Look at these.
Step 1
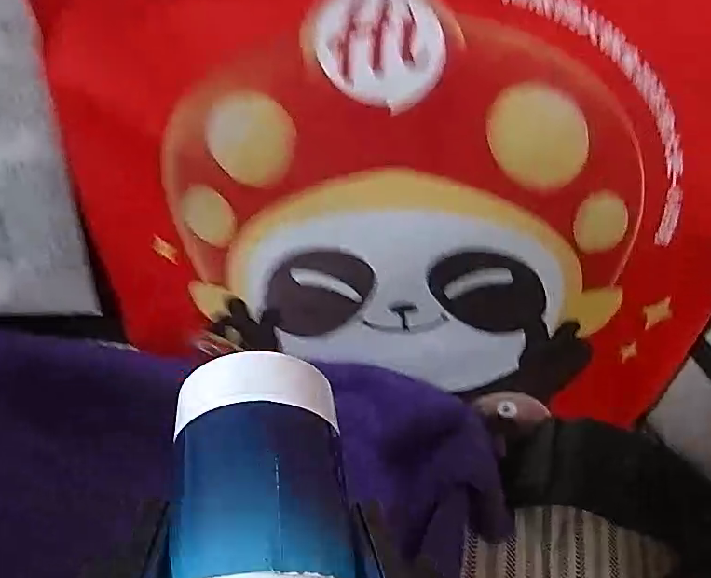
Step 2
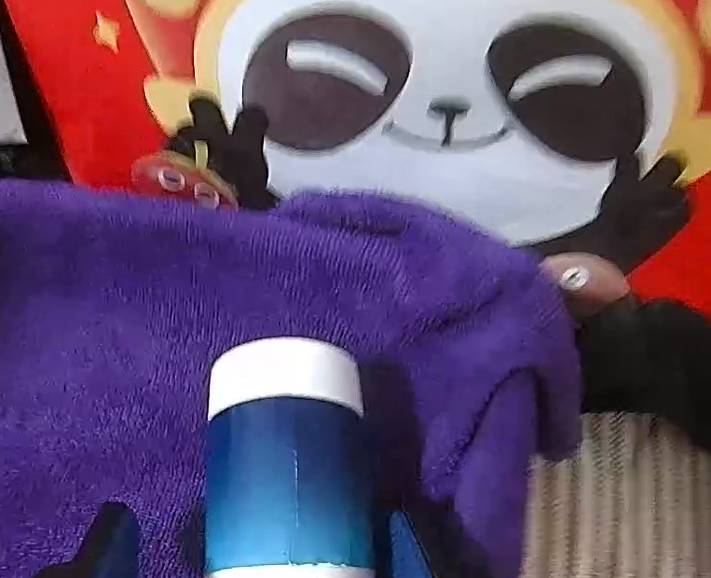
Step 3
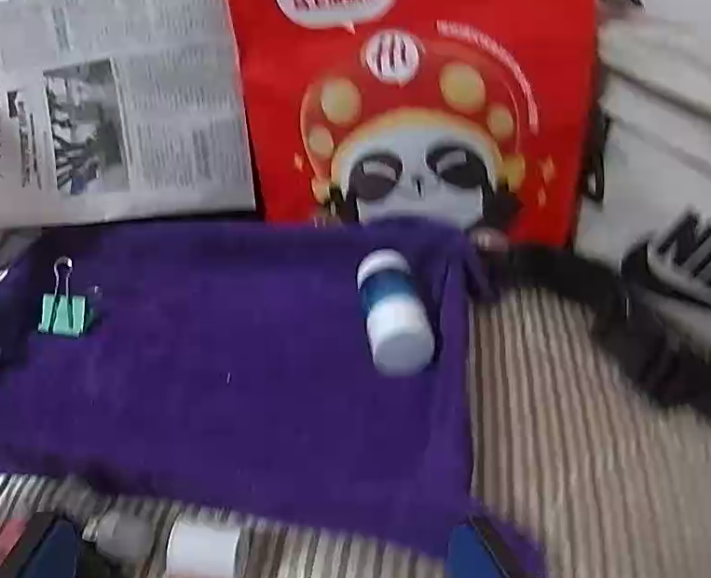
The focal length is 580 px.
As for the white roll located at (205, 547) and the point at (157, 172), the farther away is the point at (157, 172).
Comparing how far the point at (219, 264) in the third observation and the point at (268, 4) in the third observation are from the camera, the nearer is the point at (268, 4) in the third observation.
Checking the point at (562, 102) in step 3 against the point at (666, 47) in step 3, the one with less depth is the point at (666, 47) in step 3.
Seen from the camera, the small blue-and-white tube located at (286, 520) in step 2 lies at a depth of 3.8 in.
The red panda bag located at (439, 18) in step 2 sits 4.3 in from the camera.
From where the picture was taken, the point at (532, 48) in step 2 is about 4.3 in away.
